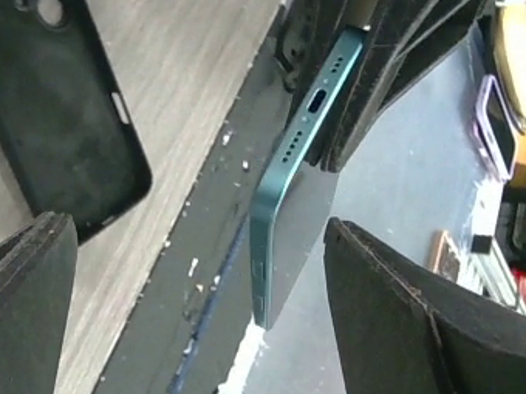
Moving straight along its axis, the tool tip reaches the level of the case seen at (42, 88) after 14.5 cm.
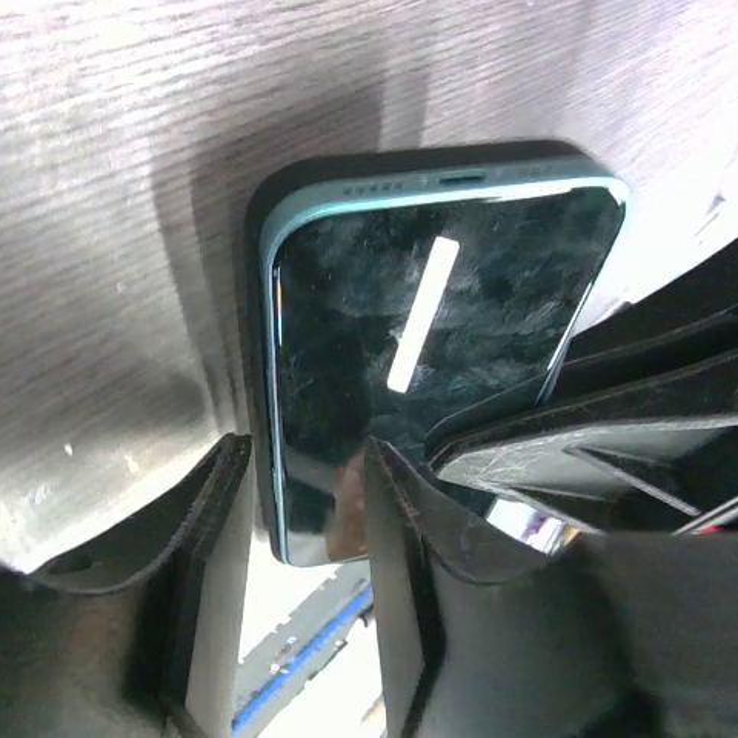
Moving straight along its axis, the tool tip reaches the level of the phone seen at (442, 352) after 0.8 cm.
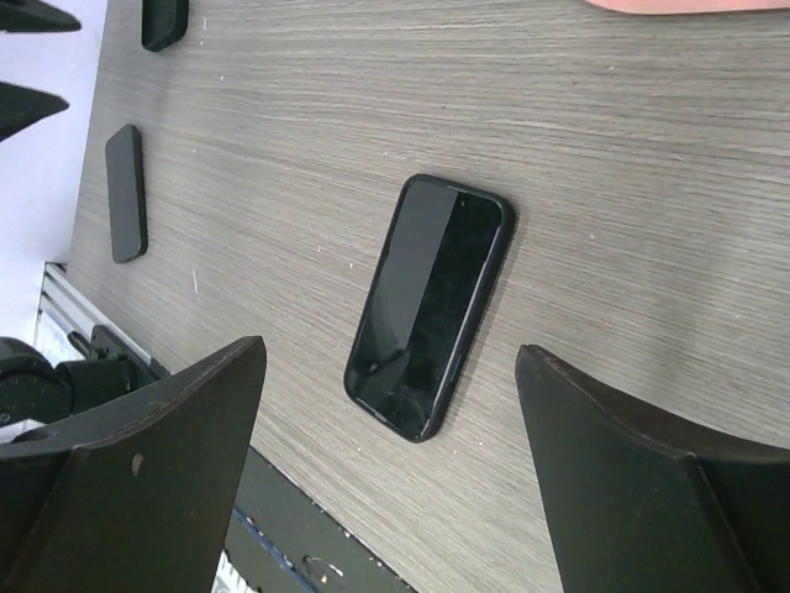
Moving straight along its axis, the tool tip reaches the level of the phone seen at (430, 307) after 9.2 cm.
